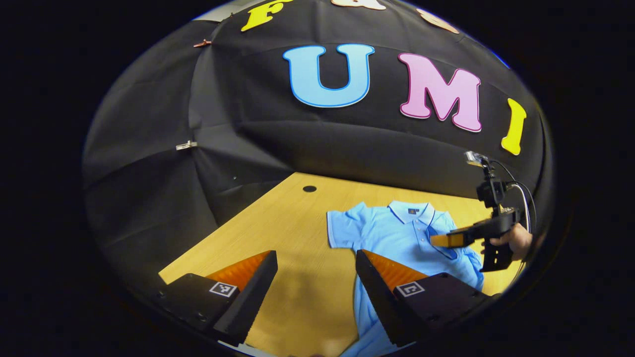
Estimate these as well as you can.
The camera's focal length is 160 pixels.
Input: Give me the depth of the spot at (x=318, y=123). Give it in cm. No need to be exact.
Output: 53 cm
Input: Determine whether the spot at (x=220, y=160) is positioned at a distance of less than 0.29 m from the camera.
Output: no
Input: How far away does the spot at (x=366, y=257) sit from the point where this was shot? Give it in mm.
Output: 129 mm
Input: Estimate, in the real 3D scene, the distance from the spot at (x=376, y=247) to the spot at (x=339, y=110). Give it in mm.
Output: 473 mm
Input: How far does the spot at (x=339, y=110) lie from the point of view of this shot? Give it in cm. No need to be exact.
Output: 48 cm
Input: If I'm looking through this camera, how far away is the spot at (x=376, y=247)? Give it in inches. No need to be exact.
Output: 12 in
